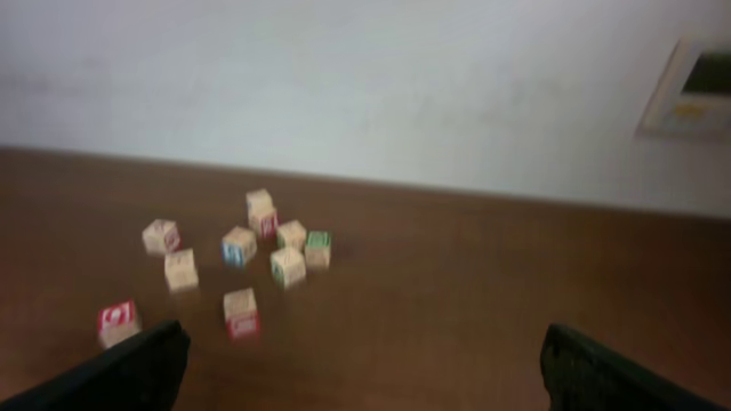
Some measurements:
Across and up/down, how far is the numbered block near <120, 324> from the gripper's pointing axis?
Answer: Left 23.4 cm / down 18.2 cm
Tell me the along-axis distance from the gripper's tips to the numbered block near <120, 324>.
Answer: Approximately 20.0 cm
